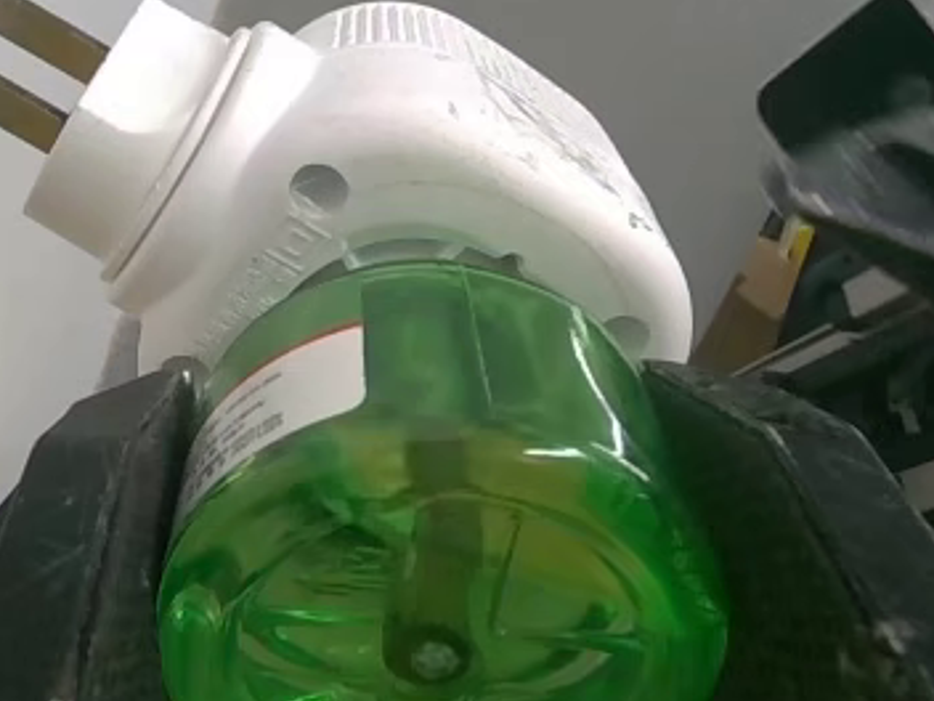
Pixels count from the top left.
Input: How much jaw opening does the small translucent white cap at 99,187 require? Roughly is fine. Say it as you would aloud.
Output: one centimetre
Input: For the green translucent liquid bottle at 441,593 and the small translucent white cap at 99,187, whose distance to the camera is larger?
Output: the small translucent white cap
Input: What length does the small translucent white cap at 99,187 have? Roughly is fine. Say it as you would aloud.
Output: three centimetres
